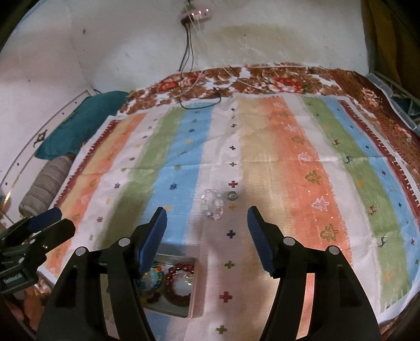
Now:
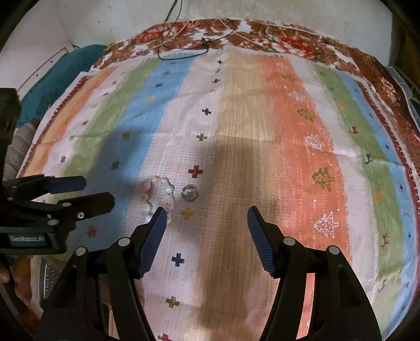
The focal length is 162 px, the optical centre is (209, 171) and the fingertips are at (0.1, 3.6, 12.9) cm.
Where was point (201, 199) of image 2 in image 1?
[240, 198]
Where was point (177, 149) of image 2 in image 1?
[218, 172]
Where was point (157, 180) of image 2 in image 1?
[209, 191]
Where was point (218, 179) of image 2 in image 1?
[247, 185]
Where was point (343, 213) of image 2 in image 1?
[331, 196]
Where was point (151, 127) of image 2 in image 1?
[196, 160]
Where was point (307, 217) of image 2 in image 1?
[306, 201]
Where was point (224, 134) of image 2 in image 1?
[247, 160]
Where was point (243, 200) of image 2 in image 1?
[265, 196]
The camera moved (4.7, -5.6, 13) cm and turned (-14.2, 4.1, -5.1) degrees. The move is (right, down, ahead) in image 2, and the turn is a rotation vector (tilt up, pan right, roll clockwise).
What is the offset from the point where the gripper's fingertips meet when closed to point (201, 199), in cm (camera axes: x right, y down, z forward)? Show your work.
Same point in image 1: (240, 198)
Lens distortion: small
Corrected for the turn = (240, 198) rotated by (14.2, -4.1, 5.1) degrees = (227, 160)
Parallax in y = 160 - 199 = -39 px
Pixels from centre = 160 - 171 = -11 px
Depth = (focal length · move down - pixels from centre · move ahead) / parallax = (162 · (-5.6) - (-11) · 13) / (-39) = (-907.2 - (-143)) / (-39) = -764.2 / (-39) = 19.6 cm
Right of the camera = (x - centre x) · depth / focal length = (201 - 209) · 19.6 / 162 = -1.0 cm
Down from the camera = (y - centre y) · depth / focal length = (199 - 171) · 19.6 / 162 = 3.4 cm
From the fingertips = (right, down, depth) - fingertips = (-1.0, 3.4, 19.6) - (0.1, 3.6, 12.9) = (-1.1, -0.2, 6.7) cm
Between the fingers? no
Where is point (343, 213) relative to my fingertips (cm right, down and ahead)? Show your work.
Same point in image 1: (331, 196)
Lens distortion: large, but it mostly cancels out here
Corrected for the turn = (331, 196) rotated by (14.2, -4.1, 5.1) degrees = (311, 165)
Parallax in y = 165 - 213 = -48 px
Pixels from centre = 165 - 171 = -6 px
Depth = (focal length · move down - pixels from centre · move ahead) / parallax = (162 · (-5.6) - (-6) · 13) / (-48) = (-907.2 - (-78)) / (-48) = -829.2 / (-48) = 17.3 cm
Right of the camera ≈ 19.9 cm
Down from the camera ≈ 6.3 cm
From the fingertips = (right, down, depth) - fingertips = (19.9, 6.3, 17.3) - (0.1, 3.6, 12.9) = (19.8, 2.7, 4.4) cm
Between the fingers? no
